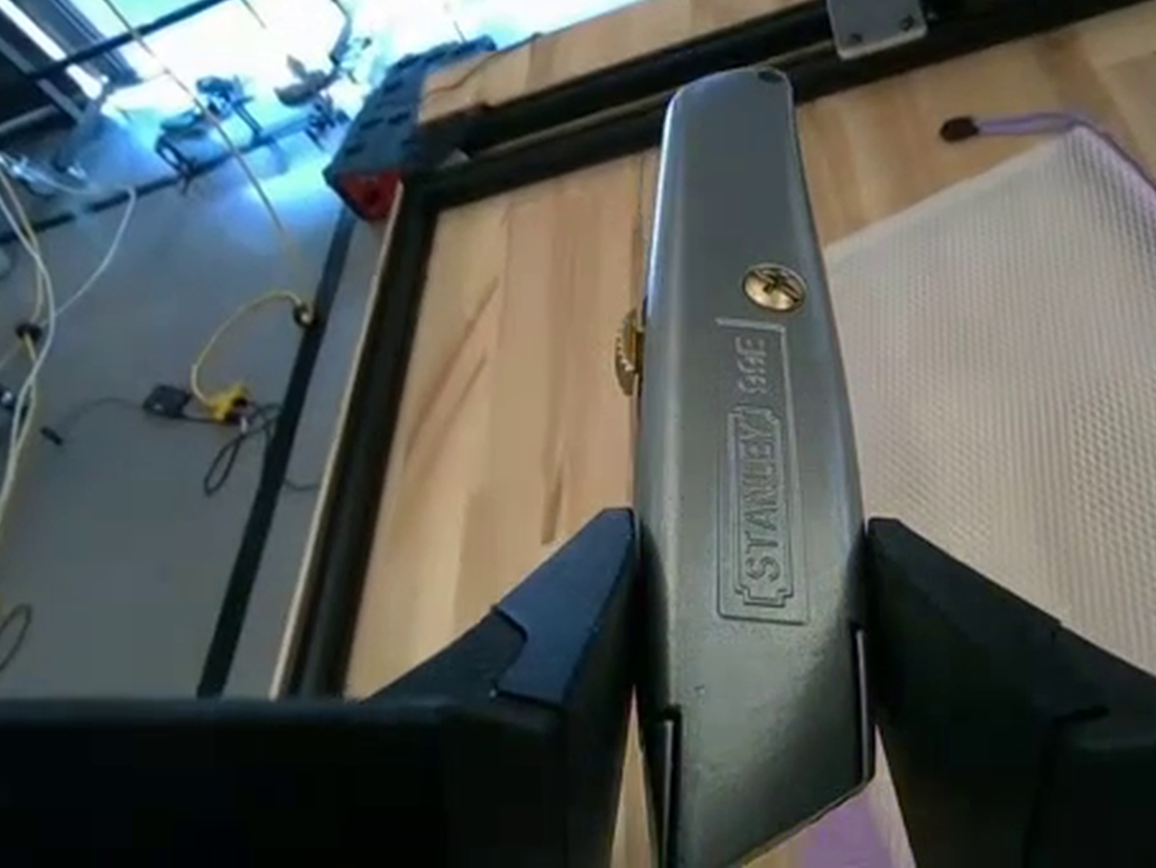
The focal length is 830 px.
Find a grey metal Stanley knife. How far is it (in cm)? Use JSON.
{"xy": [756, 731], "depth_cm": 8.8}
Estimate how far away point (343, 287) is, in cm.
227.7
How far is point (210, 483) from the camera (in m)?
2.02
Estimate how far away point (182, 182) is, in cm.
300.1
